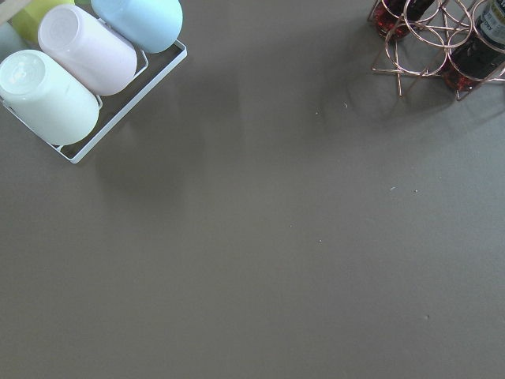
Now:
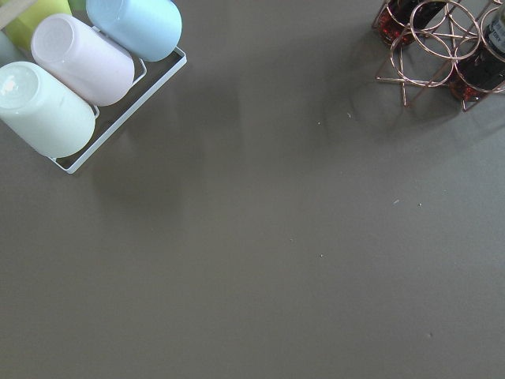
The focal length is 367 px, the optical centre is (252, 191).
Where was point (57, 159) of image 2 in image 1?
[62, 148]
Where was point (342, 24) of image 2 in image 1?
[338, 18]
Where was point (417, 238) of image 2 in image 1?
[414, 223]
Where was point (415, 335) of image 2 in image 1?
[412, 317]
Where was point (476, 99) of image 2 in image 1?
[470, 88]
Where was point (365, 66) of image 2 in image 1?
[361, 58]
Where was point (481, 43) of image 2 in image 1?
[473, 32]
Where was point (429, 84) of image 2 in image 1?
[423, 74]
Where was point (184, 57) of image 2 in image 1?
[184, 50]
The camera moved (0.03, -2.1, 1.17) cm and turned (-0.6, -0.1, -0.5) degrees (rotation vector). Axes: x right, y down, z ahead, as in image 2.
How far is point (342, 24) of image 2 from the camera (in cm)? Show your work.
In image 1: (338, 18)
Lens distortion: small
With the camera's turn undone = (338, 18) rotated by (0.6, 0.1, 0.5) degrees = (341, 14)
Shift in y = 14 - 24 = -10 px
Pixels from centre = 14 - 191 = -177 px
Depth = (focal length * move down - pixels from centre * move ahead) / shift = (367 * (-2.1) - (-177) * 1.17) / (-10) = (-770.7 - (-207.09)) / (-10) = -563.61 / (-10) = 56.4 cm
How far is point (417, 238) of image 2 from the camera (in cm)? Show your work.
In image 1: (414, 223)
Lens distortion: small
With the camera's turn undone = (414, 223) rotated by (0.6, 0.1, 0.5) degrees = (414, 221)
Shift in y = 221 - 238 = -17 px
Pixels from centre = 221 - 191 = 30 px
Depth = (focal length * move down - pixels from centre * move ahead) / shift = (367 * (-2.1) - 30 * 1.17) / (-17) = (-770.7 - 35.1) / (-17) = -805.8 / (-17) = 47.4 cm
